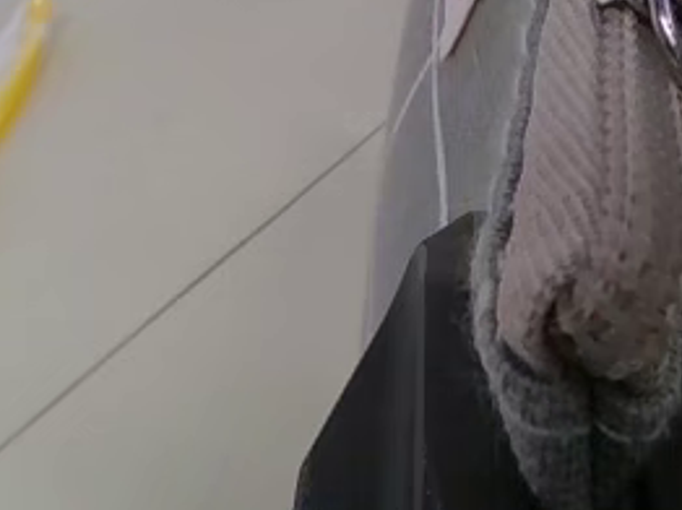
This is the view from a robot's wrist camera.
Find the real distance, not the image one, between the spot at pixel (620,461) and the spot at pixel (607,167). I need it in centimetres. Close to 1.8 cm.
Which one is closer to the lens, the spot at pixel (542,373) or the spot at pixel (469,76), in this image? That would be the spot at pixel (542,373).
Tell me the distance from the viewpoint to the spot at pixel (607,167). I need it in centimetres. About 6.4 cm.
